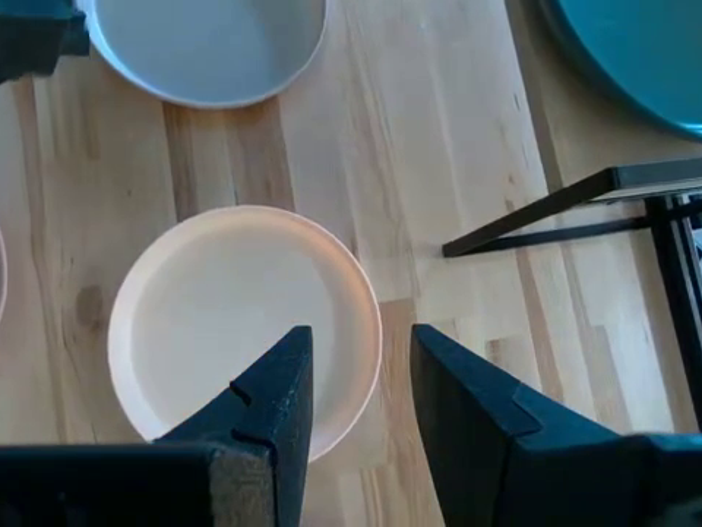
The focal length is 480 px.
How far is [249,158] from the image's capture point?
0.359 metres

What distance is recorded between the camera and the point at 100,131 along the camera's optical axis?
1.093ft

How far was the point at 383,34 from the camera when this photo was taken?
0.405m

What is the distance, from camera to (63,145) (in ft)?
1.067

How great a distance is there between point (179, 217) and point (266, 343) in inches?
4.42

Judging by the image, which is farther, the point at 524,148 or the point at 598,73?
the point at 524,148

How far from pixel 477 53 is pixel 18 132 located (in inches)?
14.75

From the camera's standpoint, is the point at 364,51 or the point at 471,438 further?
the point at 364,51

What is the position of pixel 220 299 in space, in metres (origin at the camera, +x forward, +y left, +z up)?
(0.337, 0.095, -0.026)

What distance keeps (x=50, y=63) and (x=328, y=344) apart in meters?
0.243

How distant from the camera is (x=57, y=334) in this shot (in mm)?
307

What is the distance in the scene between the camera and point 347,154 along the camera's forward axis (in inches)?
14.99

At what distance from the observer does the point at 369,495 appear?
0.347 metres

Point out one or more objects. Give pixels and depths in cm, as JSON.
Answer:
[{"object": "peach plate", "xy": [239, 322], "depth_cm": 33.9}]

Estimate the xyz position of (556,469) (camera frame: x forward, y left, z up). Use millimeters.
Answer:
(54, -23, -23)

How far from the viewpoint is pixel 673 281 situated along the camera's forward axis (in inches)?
17.09

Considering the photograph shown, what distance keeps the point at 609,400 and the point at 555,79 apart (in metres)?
0.282

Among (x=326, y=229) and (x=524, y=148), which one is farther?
(x=524, y=148)
